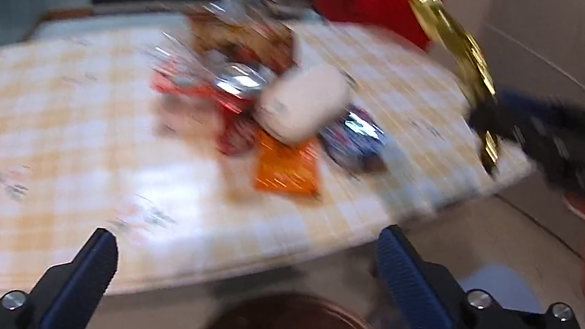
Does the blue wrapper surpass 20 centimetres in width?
no

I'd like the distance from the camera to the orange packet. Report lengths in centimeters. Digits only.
39.7

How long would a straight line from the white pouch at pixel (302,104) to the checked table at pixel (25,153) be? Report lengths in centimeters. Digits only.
37.4

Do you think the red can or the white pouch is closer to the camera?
red can

